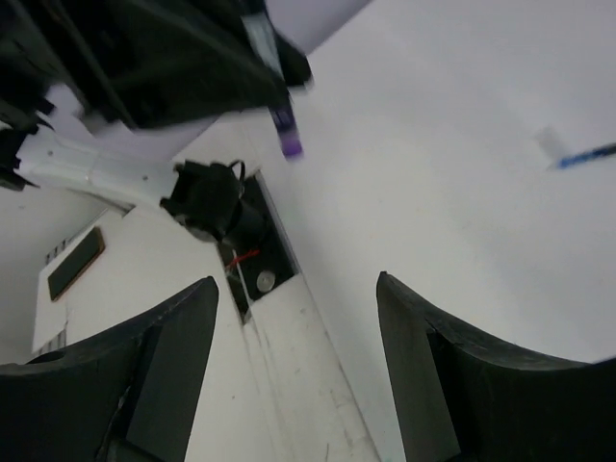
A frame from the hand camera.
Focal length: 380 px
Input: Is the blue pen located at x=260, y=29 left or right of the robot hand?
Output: left
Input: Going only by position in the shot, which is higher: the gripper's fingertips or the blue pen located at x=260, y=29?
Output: the blue pen located at x=260, y=29
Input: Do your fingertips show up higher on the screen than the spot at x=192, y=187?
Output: no
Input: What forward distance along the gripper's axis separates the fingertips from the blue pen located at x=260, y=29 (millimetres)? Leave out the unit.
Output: 60
